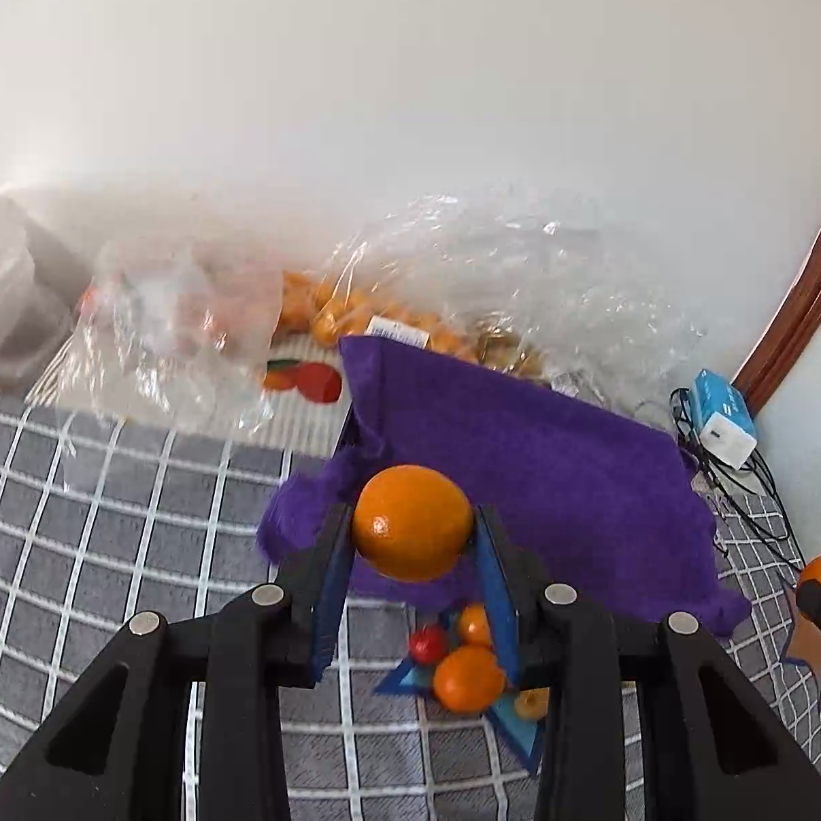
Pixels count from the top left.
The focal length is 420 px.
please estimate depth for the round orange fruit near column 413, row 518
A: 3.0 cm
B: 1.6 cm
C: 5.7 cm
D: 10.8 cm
D
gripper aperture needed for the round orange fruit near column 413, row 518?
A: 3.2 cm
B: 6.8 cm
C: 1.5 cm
A
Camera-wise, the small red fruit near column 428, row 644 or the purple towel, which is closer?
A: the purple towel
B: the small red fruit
B
